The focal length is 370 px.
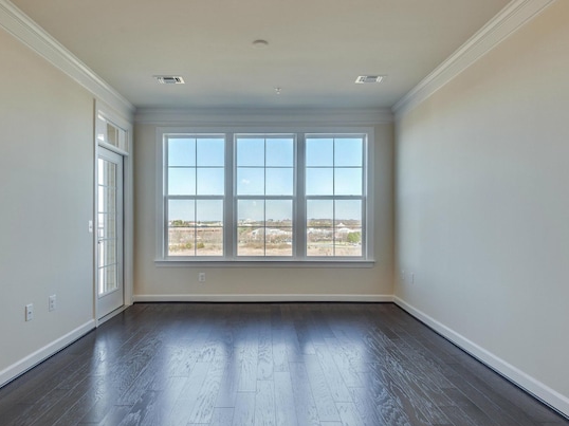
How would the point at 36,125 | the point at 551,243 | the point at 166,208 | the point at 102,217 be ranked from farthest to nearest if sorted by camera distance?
the point at 166,208, the point at 102,217, the point at 36,125, the point at 551,243

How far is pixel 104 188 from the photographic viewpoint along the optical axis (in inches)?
164

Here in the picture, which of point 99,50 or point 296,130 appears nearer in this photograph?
point 99,50

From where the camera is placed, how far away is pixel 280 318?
13.9 ft

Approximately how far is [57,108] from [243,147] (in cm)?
239

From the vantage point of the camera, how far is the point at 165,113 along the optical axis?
16.1 feet

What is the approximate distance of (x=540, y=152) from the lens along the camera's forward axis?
2.48 m

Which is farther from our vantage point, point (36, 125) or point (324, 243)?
point (324, 243)

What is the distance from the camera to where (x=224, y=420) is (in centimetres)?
209

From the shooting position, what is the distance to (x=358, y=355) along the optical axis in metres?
3.15

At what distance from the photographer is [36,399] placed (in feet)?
7.48

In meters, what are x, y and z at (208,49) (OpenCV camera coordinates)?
(-0.66, -1.42, 3.20)

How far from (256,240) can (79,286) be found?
2.26 meters

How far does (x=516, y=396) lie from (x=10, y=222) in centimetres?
365

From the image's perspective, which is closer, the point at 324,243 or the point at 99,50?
the point at 99,50

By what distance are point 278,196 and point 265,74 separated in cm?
176

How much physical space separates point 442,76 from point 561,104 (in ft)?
5.27

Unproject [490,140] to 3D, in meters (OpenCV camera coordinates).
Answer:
(1.61, -0.57, 3.02)

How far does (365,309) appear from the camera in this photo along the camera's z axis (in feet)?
15.6

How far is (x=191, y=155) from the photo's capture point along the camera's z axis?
504cm

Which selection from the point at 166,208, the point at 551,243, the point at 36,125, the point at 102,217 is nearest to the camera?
the point at 551,243

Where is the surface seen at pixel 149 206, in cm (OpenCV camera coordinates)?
(-183, -9, 491)

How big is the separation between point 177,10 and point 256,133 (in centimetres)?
250
